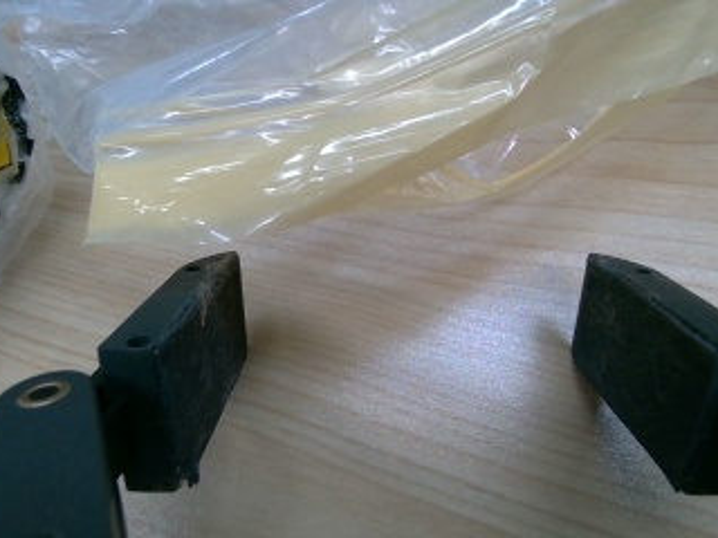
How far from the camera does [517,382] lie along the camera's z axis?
10.1 centimetres

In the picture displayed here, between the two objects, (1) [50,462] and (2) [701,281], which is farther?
(2) [701,281]

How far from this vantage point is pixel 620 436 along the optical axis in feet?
0.313

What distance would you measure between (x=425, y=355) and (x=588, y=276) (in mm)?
36

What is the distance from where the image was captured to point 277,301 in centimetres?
11.0

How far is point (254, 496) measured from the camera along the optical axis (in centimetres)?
9.1

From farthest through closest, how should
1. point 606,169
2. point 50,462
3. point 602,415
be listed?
point 606,169
point 602,415
point 50,462

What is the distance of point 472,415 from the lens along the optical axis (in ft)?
0.320

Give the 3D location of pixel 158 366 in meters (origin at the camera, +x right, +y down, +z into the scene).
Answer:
(-0.025, 0.012, 0.062)

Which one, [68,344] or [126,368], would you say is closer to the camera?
[126,368]

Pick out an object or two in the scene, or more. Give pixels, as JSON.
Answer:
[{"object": "yellowish film", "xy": [400, 110]}]

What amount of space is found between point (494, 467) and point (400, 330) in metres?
0.033

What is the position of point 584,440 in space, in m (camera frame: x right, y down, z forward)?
(0.045, 0.034, 0.095)

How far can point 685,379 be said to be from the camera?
6.4 centimetres

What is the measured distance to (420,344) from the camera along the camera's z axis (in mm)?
105

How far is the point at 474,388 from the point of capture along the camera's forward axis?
10.0 centimetres

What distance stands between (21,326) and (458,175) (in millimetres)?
108

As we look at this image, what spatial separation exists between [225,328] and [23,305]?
0.198 feet
